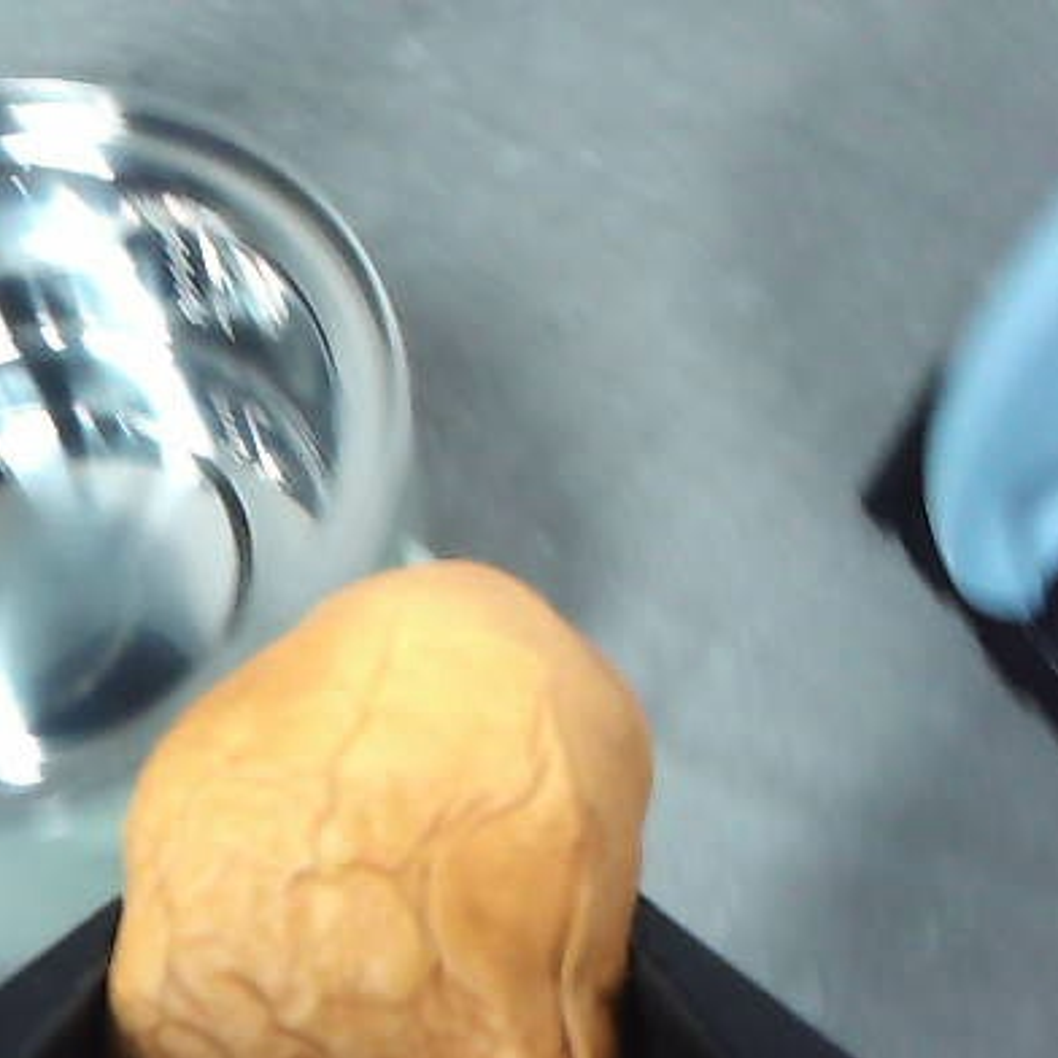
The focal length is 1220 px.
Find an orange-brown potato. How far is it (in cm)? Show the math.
Location: (387, 824)
Edge pixels: (123, 918), (627, 949)
Span in the image = sqrt((627 - 123)^2 + (949 - 918)^2) = 505 px
Actual span: about 4.4 cm
Depth = focal length * actual span / span in the image = 1220 * 4.4 / 505 = 10.6 cm
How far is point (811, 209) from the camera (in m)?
0.507
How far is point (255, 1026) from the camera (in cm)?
9.5
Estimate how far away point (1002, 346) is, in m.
0.314
